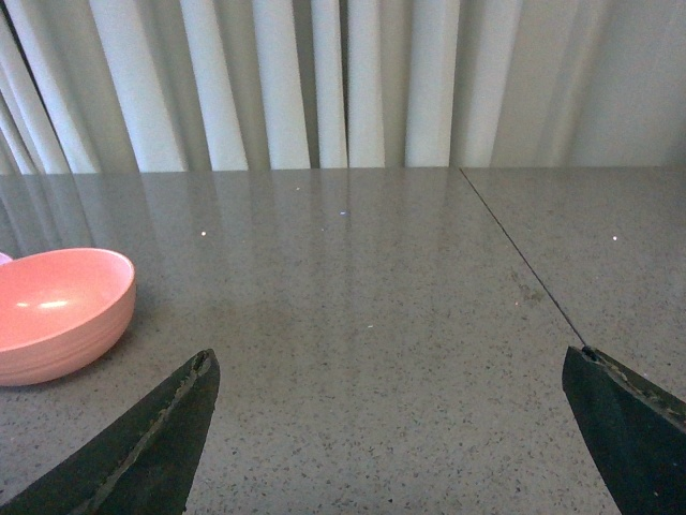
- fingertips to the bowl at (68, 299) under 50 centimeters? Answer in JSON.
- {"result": true}
